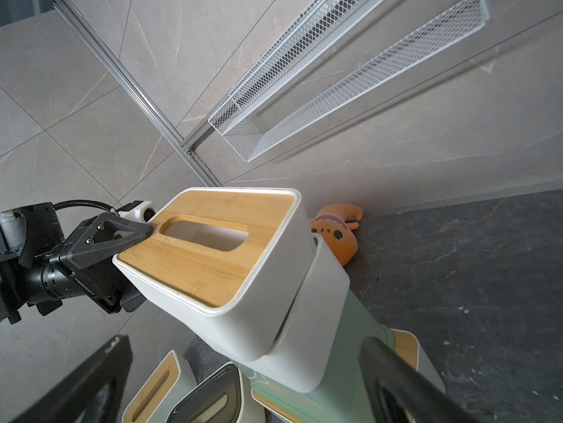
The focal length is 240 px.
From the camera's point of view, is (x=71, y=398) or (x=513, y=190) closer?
(x=71, y=398)

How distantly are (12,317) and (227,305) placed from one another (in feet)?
0.96

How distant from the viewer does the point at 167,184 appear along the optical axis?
0.77 m

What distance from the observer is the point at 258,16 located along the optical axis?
1.506ft

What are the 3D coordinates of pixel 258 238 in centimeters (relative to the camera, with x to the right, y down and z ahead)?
(-2.0, 1.9, 18.2)

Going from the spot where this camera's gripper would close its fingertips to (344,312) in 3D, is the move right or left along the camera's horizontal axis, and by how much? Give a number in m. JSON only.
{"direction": "right", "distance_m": 0.072}

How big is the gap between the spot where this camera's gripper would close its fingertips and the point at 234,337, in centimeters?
6.9

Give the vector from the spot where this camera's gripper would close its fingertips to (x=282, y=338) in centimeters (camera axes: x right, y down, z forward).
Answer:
(1.2, 3.9, 8.6)

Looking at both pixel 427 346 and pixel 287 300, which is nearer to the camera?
pixel 287 300

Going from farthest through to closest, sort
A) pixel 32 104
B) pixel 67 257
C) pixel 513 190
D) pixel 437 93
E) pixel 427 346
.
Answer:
pixel 32 104 > pixel 513 190 > pixel 437 93 > pixel 427 346 > pixel 67 257

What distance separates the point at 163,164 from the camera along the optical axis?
770 mm

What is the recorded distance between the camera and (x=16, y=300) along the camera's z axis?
22.4cm

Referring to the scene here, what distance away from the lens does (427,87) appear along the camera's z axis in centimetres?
43.0

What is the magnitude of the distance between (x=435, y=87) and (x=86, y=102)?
2.836 feet

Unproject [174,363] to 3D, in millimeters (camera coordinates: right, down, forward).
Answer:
(-271, 356, 563)

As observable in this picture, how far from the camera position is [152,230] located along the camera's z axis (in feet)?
0.76

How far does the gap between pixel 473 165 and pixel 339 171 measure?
24.5 cm

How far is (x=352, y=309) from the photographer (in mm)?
252

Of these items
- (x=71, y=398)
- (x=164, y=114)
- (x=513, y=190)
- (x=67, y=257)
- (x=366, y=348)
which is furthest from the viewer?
(x=164, y=114)

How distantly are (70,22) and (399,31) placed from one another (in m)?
0.88

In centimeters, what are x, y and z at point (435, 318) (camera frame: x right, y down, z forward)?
(22.2, 14.7, 38.5)

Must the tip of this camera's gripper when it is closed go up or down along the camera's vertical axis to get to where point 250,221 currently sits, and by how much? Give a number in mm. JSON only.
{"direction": "up", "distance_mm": 43}

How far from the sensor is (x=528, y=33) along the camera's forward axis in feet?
1.14

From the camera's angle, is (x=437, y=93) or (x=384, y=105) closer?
(x=437, y=93)

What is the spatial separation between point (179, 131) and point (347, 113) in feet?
1.86

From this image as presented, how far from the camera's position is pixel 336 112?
0.53 metres

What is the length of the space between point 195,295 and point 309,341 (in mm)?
102
